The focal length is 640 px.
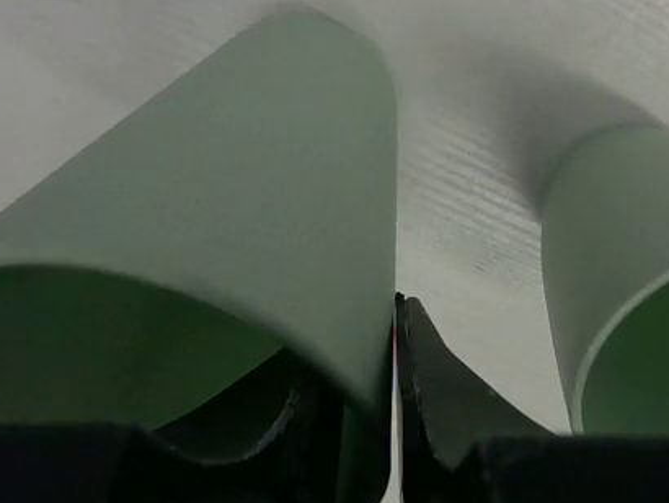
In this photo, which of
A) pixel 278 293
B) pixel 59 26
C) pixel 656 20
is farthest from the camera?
pixel 59 26

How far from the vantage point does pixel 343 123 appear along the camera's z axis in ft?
0.572

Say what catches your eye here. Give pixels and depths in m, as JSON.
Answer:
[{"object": "pale green cup", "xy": [181, 240], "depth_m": 0.110}]

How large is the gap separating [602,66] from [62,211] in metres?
0.171

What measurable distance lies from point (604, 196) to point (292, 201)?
8.9 centimetres

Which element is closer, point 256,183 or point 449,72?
point 256,183

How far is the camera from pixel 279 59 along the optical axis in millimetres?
187

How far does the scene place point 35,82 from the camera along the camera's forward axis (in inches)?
9.11

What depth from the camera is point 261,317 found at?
4.24 inches

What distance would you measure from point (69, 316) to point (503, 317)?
0.162 meters

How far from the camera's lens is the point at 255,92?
16.7cm

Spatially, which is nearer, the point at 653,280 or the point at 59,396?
the point at 653,280

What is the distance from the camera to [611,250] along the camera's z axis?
14.4 centimetres

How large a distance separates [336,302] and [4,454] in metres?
0.087

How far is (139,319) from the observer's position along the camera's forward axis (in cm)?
16.1

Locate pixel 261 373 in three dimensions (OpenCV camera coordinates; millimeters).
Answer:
(-11, 19, 102)

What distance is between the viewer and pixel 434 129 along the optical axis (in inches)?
8.62

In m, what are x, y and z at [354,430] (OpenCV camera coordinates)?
(0.004, 0.034, 0.124)
